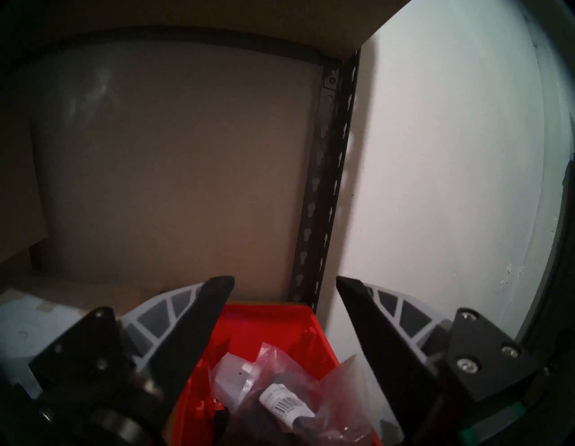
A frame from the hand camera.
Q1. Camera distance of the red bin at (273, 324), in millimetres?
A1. Its depth is about 203 millimetres.

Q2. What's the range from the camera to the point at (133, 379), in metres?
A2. Roughly 0.051 metres.

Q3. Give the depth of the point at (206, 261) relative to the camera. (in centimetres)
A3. I'd estimate 32.9 centimetres.

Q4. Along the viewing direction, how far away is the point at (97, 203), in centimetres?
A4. The point at (97, 203) sits about 28.1 centimetres away.

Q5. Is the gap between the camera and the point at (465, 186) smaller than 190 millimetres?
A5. Nope.

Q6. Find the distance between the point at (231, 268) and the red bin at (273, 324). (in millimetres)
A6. 155 millimetres

